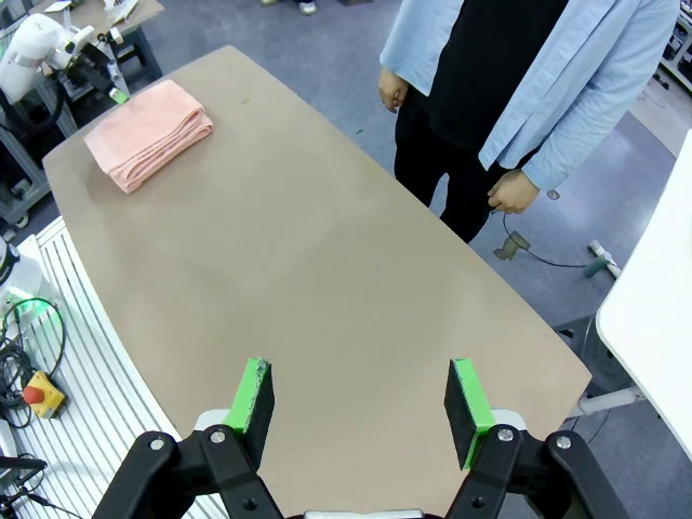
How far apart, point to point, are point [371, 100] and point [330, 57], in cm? About 46.3 cm.
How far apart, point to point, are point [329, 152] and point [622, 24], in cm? About 59.7 cm.
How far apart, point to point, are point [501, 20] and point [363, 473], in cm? About 73.8 cm.
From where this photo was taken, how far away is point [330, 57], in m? About 2.223 m.
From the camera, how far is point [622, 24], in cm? Roughly 38.0 cm.
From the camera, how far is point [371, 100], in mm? 2081 mm from the camera.
